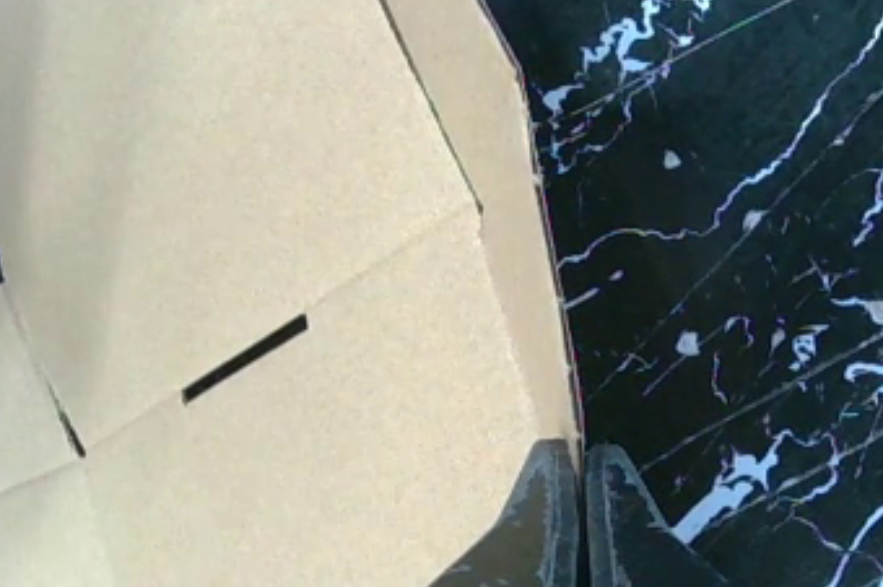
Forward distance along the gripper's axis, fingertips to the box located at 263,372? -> approx. 7.9 cm
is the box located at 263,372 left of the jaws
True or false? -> true
